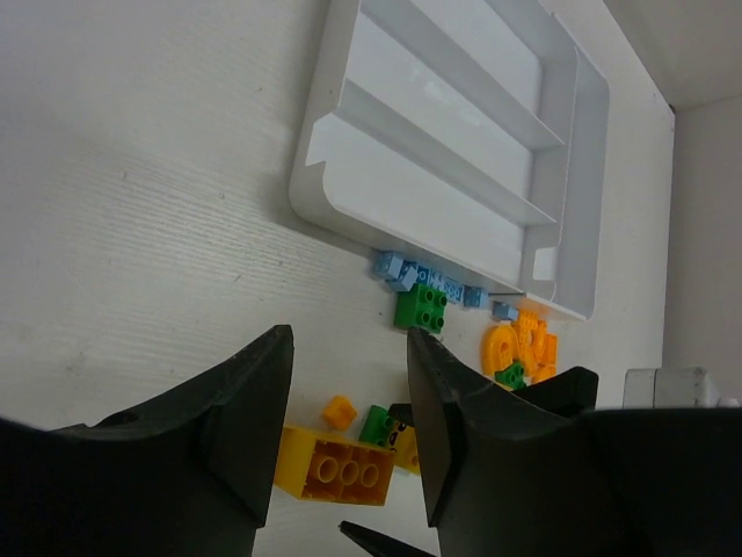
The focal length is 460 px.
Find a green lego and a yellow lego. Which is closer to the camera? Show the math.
Green lego: pixel (421, 306), depth ≈ 32.2 cm
Yellow lego: pixel (320, 467), depth ≈ 23.6 cm
Comparison: 23.6 < 32.2
Answer: yellow lego
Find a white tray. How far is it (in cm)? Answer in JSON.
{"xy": [462, 176], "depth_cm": 35.7}
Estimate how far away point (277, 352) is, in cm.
12.5
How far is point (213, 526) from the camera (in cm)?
7.6
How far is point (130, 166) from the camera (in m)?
0.21
